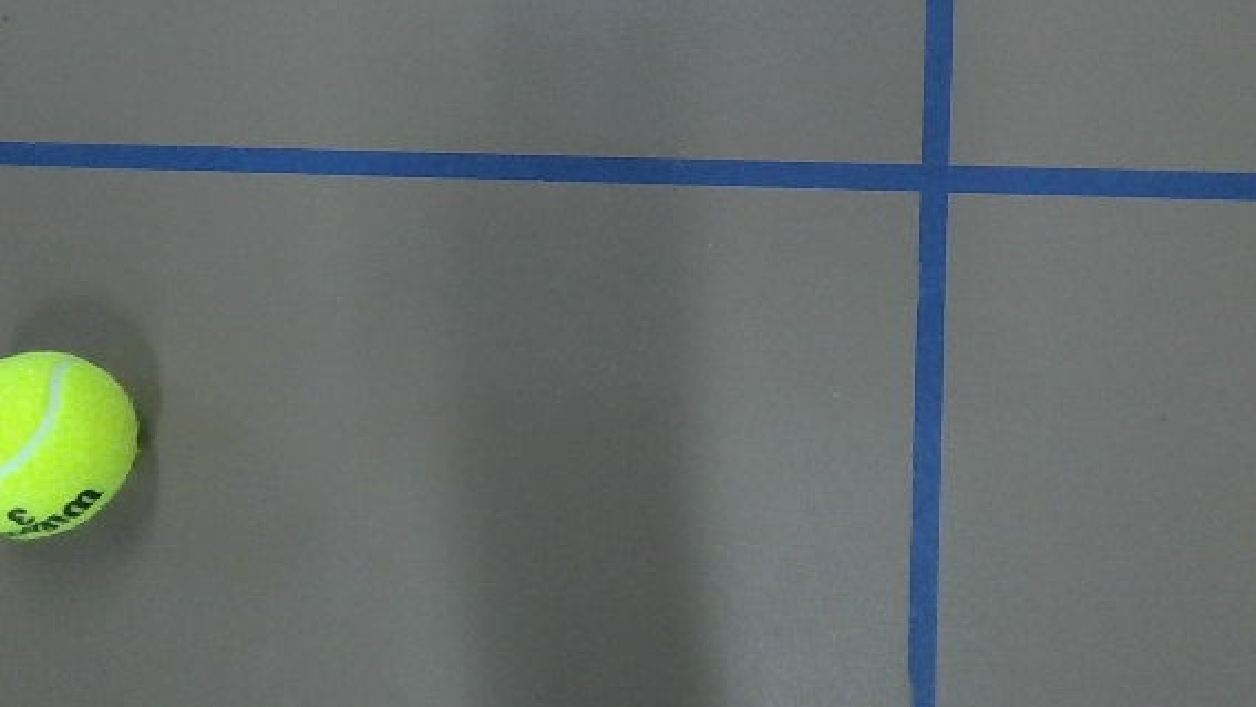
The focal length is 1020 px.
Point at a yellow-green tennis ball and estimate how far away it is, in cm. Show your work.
Location: (34, 442)
Endpoints: (33, 353), (33, 537)
Span in the image = 537 - 353 = 184 px
Physical span ≈ 6.6 cm
Depth = focal length × physical span / span in the image = 1020 × 6.6 / 184 = 36.6 cm
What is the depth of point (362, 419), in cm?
40.6
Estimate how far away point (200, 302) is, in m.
0.416
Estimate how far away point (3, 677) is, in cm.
41.9
